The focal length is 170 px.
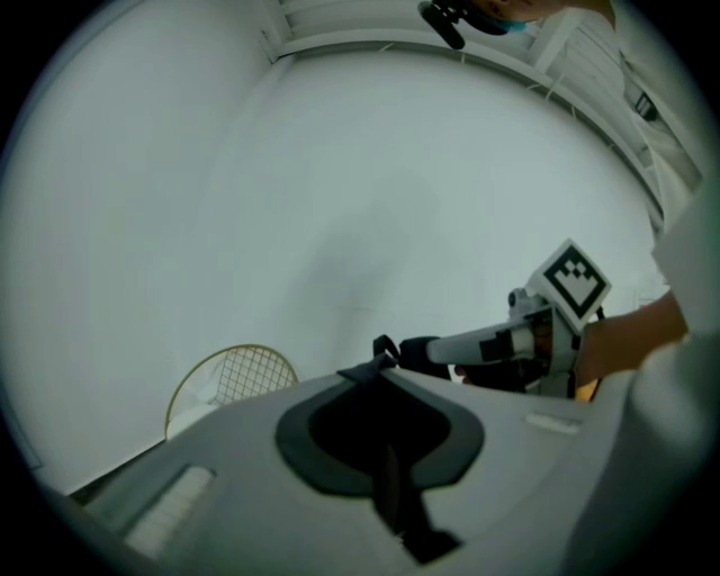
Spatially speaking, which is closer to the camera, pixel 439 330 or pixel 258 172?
pixel 439 330

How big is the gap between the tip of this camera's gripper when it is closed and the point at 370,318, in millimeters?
454

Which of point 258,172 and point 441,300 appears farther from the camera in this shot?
point 258,172

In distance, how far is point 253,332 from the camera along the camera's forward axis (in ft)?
1.90

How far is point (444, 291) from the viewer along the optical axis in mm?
542

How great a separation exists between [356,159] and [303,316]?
2.127 feet

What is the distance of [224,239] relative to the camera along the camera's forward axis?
0.60m

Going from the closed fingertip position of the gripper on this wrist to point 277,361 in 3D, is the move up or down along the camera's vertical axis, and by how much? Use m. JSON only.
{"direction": "down", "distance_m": 0.225}

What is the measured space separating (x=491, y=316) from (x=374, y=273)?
44.8 cm

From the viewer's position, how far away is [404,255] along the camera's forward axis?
0.56m

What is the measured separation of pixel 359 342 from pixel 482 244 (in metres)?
0.56

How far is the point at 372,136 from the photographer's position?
1.934 ft

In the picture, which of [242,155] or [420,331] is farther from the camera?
[242,155]

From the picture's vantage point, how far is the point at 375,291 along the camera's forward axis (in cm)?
56.4

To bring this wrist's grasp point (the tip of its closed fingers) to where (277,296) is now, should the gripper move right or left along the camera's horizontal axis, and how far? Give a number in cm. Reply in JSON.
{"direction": "left", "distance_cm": 32.7}

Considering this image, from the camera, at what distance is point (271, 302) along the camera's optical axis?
0.58 meters

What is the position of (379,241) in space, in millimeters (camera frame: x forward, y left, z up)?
(569, -54, 156)

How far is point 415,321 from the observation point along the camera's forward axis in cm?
54.7

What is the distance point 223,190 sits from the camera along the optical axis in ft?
2.02

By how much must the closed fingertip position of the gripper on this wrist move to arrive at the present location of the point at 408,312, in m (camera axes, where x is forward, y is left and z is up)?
(0.441, -0.142, -0.032)

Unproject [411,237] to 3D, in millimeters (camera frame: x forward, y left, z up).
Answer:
(560, -162, 168)

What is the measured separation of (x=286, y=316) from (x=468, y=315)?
0.65m

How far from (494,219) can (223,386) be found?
128.2 cm

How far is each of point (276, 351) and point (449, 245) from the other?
0.73 m

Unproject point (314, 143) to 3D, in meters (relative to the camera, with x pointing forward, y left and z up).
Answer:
(0.608, 0.221, 0.640)
